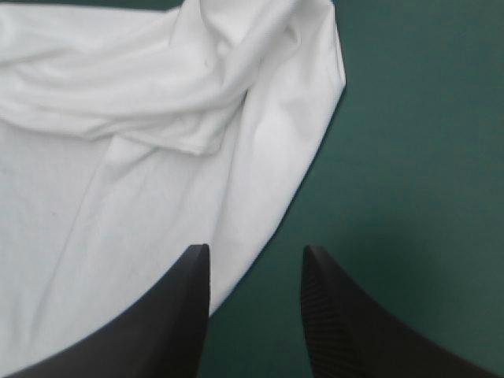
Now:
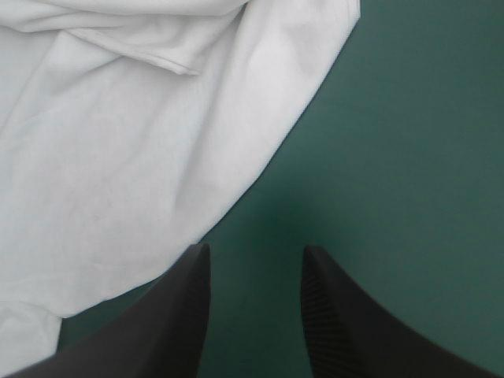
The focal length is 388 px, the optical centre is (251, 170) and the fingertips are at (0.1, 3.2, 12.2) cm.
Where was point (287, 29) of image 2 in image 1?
[283, 105]
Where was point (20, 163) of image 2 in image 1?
[91, 238]
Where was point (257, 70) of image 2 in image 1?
[262, 142]
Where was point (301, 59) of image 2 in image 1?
[298, 127]
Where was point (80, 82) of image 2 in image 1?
[130, 170]
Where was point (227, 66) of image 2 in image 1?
[237, 143]
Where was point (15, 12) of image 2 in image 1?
[81, 126]
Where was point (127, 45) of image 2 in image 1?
[159, 138]
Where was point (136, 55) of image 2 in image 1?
[166, 145]
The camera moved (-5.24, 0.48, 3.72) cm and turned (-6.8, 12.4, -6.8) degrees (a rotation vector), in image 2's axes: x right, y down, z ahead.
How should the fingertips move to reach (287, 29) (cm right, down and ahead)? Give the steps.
Same point in image 1: (283, 105)
Lens distortion: small
Corrected for the turn = (283, 105) rotated by (6.8, -12.4, 6.8) degrees = (209, 55)
Shift in x = 209 - 287 = -78 px
Pixels from centre = 209 - 251 = -42 px
Depth = (focal length * move right - pixels from centre * move ahead) / shift = (388 * (-5.24) - (-42) * 3.72) / (-78) = (-2033.12 - (-156.24)) / (-78) = -1876.88 / (-78) = 24.1 cm
Right of the camera = (x - centre x) * depth / focal length = (287 - 251) * 24.1 / 388 = 2.2 cm
Down from the camera = (y - centre y) * depth / focal length = (29 - 170) * 24.1 / 388 = -8.8 cm
From the fingertips = (right, down, depth) - fingertips = (2.2, -8.8, 24.1) - (0.1, 3.2, 12.2) = (2.1, -12.0, 11.9) cm
Is that point where the fingertips would close? no
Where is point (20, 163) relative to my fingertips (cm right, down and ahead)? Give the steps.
Same point in image 1: (91, 238)
Lens distortion: small
Corrected for the turn = (91, 238) rotated by (6.8, -12.4, 6.8) degrees = (-21, 170)
Shift in x = -21 - 20 = -41 px
Pixels from centre = -21 - 251 = -272 px
Depth = (focal length * move right - pixels from centre * move ahead) / shift = (388 * (-5.24) - (-272) * 3.72) / (-41) = (-2033.12 - (-1011.84)) / (-41) = -1021.28 / (-41) = 24.9 cm
Right of the camera = (x - centre x) * depth / focal length = (20 - 251) * 24.9 / 388 = -14.8 cm
Down from the camera = (y - centre y) * depth / focal length = (163 - 170) * 24.9 / 388 = -0.4 cm
From the fingertips = (right, down, depth) - fingertips = (-14.8, -0.4, 24.9) - (0.1, 3.2, 12.2) = (-14.9, -3.6, 12.7) cm
Is that point where the fingertips would close? no
